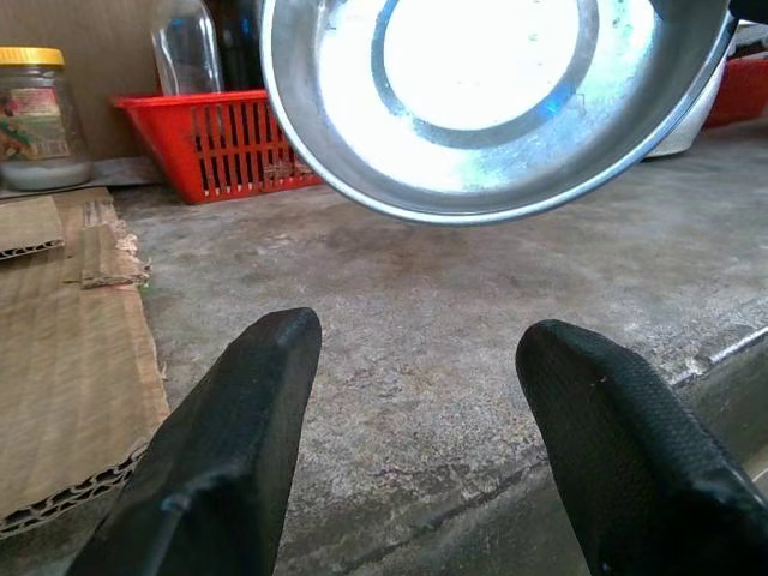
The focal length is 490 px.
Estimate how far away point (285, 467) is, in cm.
8.0
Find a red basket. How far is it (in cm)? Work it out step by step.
Pixel: (220, 147)
Endpoints: (215, 93), (221, 199)
Span in the image = sqrt((221 - 215)**2 + (199 - 93)**2) = 106 px
Actual span ~ 8.3 cm
Depth = focal length * actual span / span in the image = 490 * 8.3 / 106 = 38.4 cm
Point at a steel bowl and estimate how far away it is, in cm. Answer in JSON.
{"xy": [460, 113], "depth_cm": 21.1}
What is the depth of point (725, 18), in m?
0.159
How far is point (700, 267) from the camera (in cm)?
23.0
